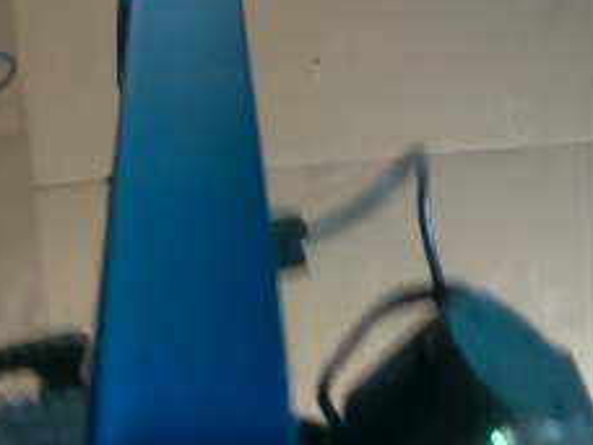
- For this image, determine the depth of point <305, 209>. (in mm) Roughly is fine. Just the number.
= 1019
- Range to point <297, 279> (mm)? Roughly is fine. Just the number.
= 1034
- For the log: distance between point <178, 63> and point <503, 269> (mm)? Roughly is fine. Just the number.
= 969
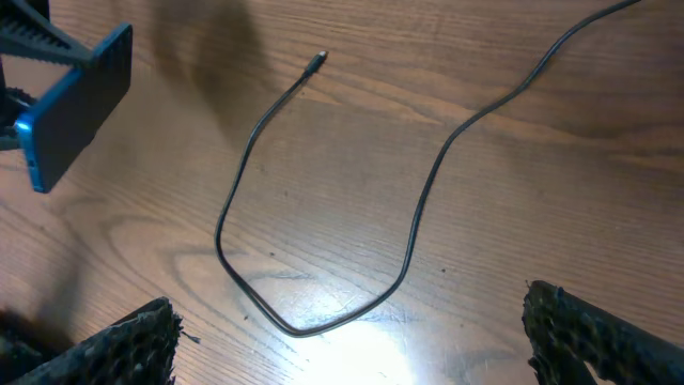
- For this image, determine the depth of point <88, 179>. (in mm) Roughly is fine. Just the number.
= 464
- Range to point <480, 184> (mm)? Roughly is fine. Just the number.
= 315
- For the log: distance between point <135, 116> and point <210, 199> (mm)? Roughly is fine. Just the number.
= 168
